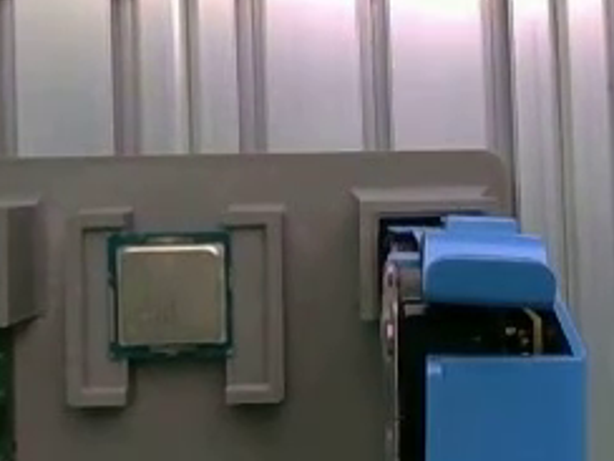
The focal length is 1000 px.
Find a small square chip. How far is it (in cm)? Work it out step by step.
Pixel: (167, 278)
Edge pixels: (168, 236), (171, 357)
Apparent span = √((171 − 168)² + (357 − 236)²) = 121 px
True span ≈ 3.6 cm
Distance from the camera = focal length × true span / apparent span = 1000 × 3.6 / 121 = 29.8 cm
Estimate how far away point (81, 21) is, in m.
0.315
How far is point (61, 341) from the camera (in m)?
0.304
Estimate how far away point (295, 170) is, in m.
0.309
